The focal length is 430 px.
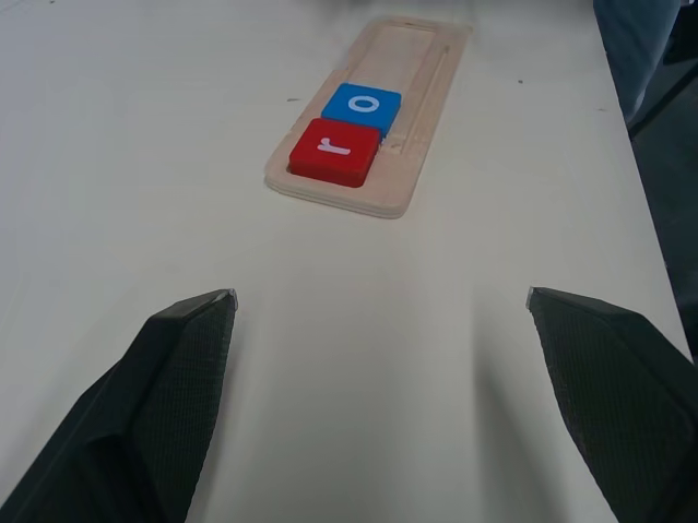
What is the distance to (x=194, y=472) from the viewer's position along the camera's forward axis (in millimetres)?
76

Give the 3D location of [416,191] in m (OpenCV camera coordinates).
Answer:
(0.027, -0.028, 0.173)

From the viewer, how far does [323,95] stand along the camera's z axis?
204 mm

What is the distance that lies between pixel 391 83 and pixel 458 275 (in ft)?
0.38

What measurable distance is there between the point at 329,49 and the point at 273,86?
50 millimetres

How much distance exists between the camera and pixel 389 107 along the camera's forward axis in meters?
0.19

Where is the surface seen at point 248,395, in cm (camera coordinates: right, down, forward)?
(-2.8, 3.7, 11.9)

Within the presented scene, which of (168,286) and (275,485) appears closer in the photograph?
(275,485)

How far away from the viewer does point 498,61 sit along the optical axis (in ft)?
0.80

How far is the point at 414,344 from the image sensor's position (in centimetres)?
13.1

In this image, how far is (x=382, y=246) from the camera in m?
0.15

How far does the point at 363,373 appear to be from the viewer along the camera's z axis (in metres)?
0.12

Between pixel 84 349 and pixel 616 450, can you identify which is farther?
pixel 84 349

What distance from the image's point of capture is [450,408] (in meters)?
0.12

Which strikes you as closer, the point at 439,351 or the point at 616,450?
the point at 616,450

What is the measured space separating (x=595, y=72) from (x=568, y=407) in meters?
0.23

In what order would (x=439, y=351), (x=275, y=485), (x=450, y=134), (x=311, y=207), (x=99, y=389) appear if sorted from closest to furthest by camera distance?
1. (x=99, y=389)
2. (x=275, y=485)
3. (x=439, y=351)
4. (x=311, y=207)
5. (x=450, y=134)

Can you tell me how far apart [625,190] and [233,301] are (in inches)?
6.62

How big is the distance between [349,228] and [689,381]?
0.11 meters

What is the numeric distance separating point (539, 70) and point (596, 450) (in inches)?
8.86

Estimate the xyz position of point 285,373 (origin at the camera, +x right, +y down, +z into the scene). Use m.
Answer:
(-0.018, 0.032, 0.123)

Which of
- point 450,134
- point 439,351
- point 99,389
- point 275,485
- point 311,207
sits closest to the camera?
point 99,389

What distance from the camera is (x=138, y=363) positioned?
68mm
